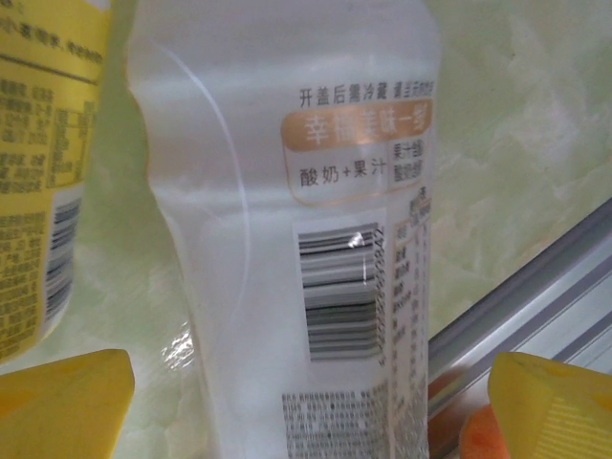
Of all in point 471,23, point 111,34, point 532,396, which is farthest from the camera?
point 471,23

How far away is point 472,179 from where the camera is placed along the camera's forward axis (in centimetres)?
14.5

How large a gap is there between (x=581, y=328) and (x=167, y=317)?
19.3cm

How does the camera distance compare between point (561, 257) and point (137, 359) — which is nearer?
point (137, 359)

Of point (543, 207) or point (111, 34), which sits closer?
point (111, 34)

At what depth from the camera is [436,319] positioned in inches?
6.32

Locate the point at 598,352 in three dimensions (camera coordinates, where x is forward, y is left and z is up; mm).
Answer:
(192, -151, -63)

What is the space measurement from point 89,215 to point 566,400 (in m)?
0.130

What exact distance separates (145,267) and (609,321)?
0.218m

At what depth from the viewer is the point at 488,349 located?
172 millimetres

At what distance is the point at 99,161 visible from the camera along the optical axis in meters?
0.114

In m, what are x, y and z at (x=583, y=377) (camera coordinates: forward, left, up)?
(0.073, -0.054, -0.029)

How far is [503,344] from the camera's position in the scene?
17.4cm

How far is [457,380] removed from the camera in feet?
0.565

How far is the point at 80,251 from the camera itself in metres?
0.120

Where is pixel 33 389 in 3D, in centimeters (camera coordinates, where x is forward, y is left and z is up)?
(7.0, 5.1, -3.0)

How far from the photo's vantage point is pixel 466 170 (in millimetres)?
143

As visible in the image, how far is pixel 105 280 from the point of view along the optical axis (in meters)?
0.124

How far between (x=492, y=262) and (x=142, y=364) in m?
0.145

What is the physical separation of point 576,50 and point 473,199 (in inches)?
2.61

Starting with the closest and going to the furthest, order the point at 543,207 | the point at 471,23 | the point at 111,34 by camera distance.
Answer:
the point at 111,34 < the point at 471,23 < the point at 543,207

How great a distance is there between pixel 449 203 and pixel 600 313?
110 millimetres

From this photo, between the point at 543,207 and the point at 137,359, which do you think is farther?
the point at 543,207
